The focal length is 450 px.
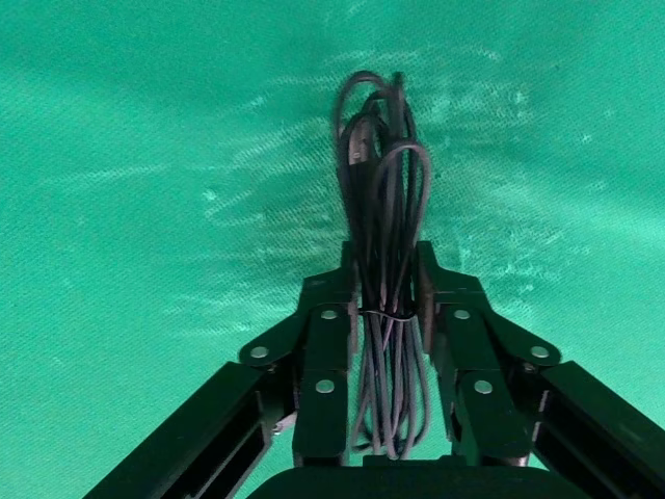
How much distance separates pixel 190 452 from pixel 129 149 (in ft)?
0.372

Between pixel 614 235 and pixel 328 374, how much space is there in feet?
0.462

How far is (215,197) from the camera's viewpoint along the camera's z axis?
16.1 cm

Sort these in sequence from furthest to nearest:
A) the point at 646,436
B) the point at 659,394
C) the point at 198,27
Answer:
the point at 659,394 > the point at 198,27 > the point at 646,436

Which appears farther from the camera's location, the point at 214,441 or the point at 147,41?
the point at 147,41

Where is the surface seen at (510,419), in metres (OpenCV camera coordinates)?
(0.031, 0.030, 0.077)

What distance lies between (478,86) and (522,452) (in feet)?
0.404

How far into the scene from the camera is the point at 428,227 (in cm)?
16.6

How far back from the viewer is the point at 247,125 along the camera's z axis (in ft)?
0.508

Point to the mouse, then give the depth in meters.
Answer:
[382, 270], 0.137 meters

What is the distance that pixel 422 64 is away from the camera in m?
0.151

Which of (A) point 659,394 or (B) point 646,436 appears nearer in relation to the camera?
(B) point 646,436

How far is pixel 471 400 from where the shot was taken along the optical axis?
8.1 centimetres

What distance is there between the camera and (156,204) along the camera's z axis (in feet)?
0.528

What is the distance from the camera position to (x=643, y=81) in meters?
0.155

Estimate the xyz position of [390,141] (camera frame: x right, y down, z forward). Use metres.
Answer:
(0.017, -0.031, 0.132)

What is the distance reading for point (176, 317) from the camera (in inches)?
6.79

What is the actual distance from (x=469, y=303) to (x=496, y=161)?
0.070 meters
